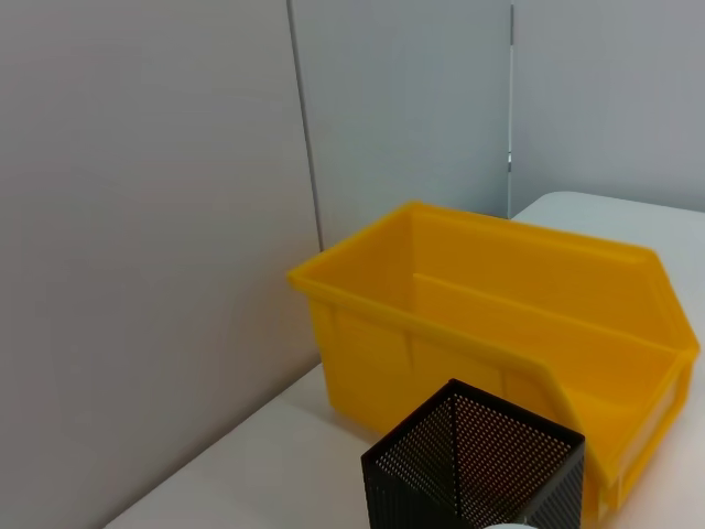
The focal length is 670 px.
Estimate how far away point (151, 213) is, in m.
0.405
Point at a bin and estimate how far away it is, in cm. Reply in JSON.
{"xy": [564, 324], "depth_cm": 46.8}
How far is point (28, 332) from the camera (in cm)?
35.9
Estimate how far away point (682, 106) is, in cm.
72.5
